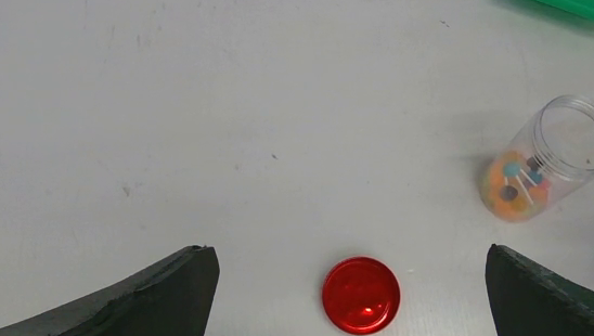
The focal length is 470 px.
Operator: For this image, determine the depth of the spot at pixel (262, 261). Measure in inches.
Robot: 16.1 inches.
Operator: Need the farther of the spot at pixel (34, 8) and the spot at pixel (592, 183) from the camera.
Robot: The spot at pixel (34, 8).
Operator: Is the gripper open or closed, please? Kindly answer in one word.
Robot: Open
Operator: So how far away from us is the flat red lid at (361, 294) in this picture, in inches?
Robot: 15.2 inches.
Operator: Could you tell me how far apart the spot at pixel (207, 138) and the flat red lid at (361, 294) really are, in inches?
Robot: 8.0 inches.
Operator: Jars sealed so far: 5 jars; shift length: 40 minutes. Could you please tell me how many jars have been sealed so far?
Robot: 5 jars
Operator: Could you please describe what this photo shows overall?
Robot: A pale, slightly scuffed surface holds a shiny red round object that looks like a lid and a clear jar containing small colourful items. Part of a green object shows in the top right corner. Two dark gripper fingers reach in from the bottom left and bottom right.
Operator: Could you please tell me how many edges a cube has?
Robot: A cube has twelve edges.
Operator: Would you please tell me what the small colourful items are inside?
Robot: The small colourful items are inside the clear jar.
